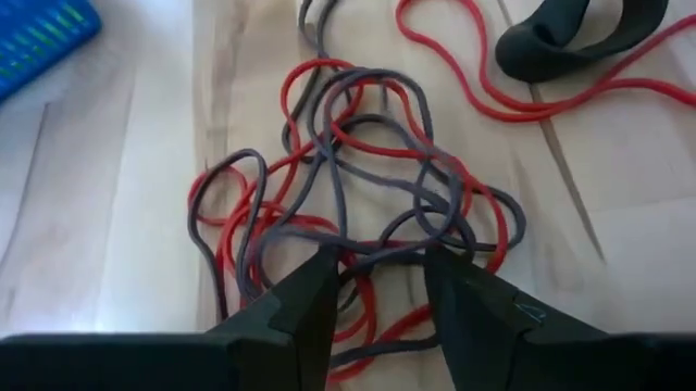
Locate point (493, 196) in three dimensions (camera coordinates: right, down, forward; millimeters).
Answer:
(45, -1, 112)

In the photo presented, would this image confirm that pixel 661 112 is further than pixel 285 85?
No

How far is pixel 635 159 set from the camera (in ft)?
0.351

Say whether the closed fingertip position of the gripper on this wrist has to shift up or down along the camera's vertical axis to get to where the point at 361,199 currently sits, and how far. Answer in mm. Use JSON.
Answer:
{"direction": "up", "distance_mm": 19}

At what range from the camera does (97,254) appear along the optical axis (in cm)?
14.3

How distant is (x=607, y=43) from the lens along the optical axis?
0.369 feet

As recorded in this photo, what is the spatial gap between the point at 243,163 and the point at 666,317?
0.143 m

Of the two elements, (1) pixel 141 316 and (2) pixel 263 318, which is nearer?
(2) pixel 263 318

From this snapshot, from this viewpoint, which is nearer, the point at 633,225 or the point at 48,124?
the point at 633,225

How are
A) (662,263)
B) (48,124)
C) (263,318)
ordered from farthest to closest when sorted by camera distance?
(48,124)
(662,263)
(263,318)

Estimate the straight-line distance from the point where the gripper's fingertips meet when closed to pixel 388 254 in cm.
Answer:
0.2

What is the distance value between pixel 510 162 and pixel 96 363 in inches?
4.57

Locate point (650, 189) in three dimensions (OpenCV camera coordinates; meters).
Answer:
(0.089, -0.003, 0.103)

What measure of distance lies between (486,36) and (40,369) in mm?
153

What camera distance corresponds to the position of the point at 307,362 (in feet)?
0.215

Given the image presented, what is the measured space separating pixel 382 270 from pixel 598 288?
0.061 m

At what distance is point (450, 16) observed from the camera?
14.3cm

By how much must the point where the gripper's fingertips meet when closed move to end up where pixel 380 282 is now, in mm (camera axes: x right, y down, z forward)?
(-1, 8, 2)

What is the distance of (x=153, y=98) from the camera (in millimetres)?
169

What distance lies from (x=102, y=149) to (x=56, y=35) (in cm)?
7.9

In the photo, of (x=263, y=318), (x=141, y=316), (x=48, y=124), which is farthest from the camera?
(x=48, y=124)

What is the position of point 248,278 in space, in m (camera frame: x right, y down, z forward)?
(-0.034, 0.027, 0.117)

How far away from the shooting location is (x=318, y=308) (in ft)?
0.237

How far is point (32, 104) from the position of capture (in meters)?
0.190

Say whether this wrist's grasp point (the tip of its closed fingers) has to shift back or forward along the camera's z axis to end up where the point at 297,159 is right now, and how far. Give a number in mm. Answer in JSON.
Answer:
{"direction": "forward", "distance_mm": 22}

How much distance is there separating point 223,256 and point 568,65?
0.432 feet

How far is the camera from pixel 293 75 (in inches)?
5.66
